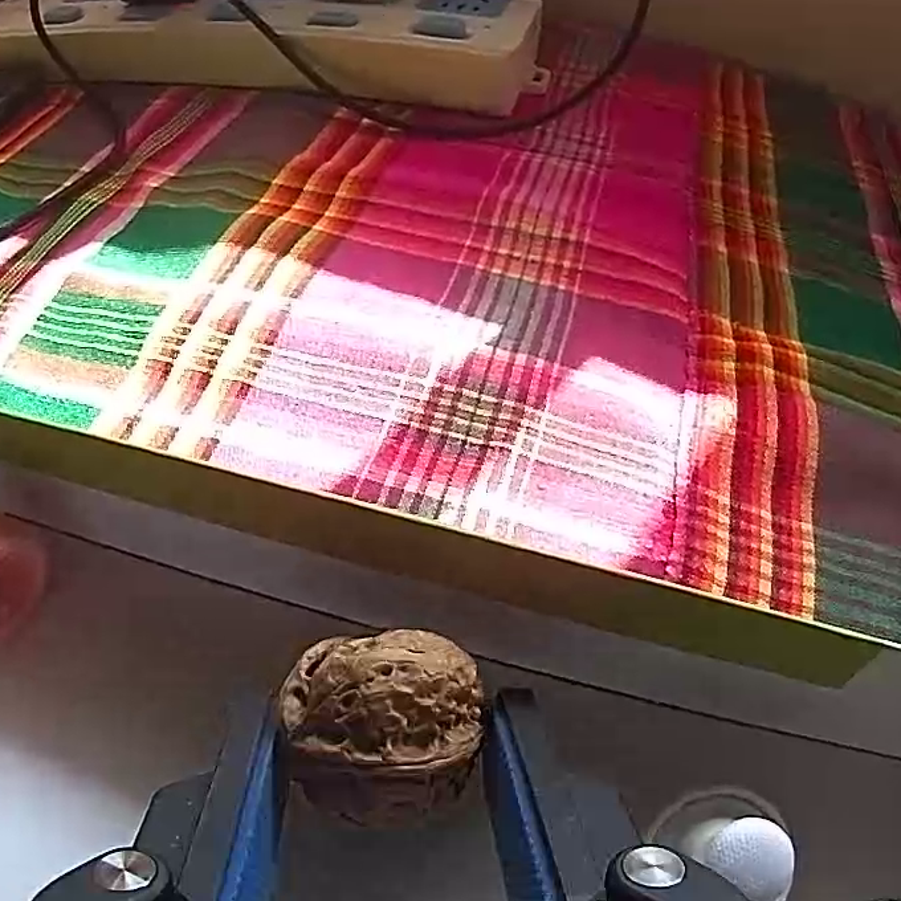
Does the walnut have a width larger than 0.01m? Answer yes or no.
Yes.
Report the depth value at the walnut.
0.104m.
